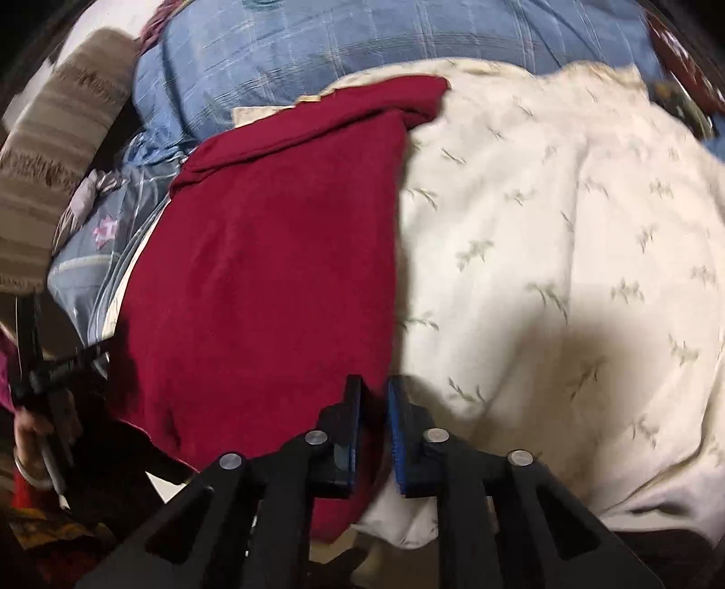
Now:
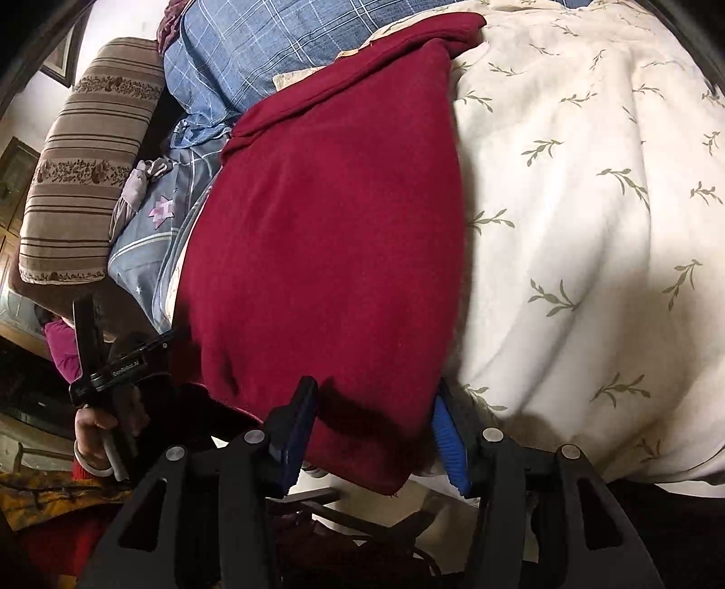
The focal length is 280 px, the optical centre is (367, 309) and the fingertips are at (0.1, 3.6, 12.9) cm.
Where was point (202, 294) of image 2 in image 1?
[142, 337]
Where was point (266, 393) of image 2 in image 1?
[205, 450]
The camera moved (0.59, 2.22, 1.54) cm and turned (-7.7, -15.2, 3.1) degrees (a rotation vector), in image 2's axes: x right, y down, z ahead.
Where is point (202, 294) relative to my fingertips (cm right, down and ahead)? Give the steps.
Same point in image 1: (142, 337)
Lens distortion: too large to triangulate
Depth by eye: about 24.0 cm
Right of the camera: about -16.2 cm
Down from the camera: about -1.5 cm
Offset = (right, down, depth) - fingertips = (-16.2, -1.5, 24.0) - (0.1, 3.6, 12.9) = (-16.3, -5.1, 11.1) cm
Between the fingers? no
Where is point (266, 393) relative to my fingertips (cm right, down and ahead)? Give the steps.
Same point in image 1: (205, 450)
Lens distortion: too large to triangulate
Depth by eye: about 16.0 cm
Right of the camera: about -6.3 cm
Down from the camera: about 5.2 cm
Offset = (right, down, depth) - fingertips = (-6.3, 5.2, 16.0) - (0.1, 3.6, 12.9) = (-6.4, 1.6, 3.1) cm
Between the fingers? no
